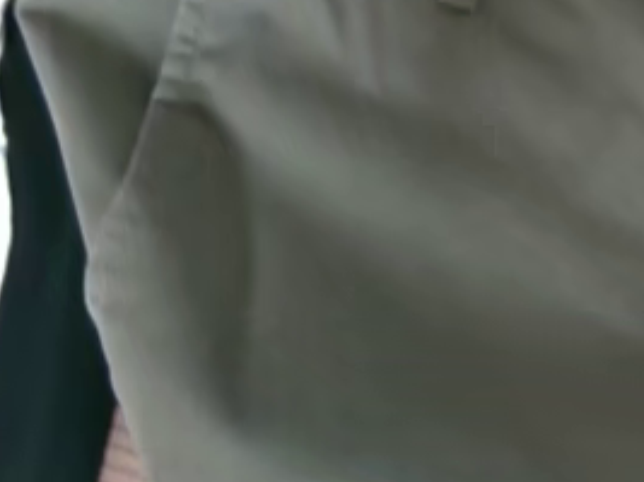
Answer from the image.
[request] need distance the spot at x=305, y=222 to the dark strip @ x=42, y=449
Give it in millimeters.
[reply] About 112 millimetres apart.
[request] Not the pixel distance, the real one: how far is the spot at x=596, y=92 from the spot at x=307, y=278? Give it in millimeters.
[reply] Close to 95 millimetres.
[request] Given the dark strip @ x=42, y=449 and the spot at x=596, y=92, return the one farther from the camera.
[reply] Looks like the dark strip @ x=42, y=449.
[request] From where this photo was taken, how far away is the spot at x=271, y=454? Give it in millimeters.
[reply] Somewhere near 237 millimetres.
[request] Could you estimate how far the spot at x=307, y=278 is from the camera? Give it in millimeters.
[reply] Roughly 230 millimetres from the viewpoint.
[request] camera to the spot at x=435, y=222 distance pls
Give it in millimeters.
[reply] Roughly 220 millimetres from the viewpoint.
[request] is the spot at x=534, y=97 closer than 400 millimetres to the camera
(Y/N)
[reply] Y
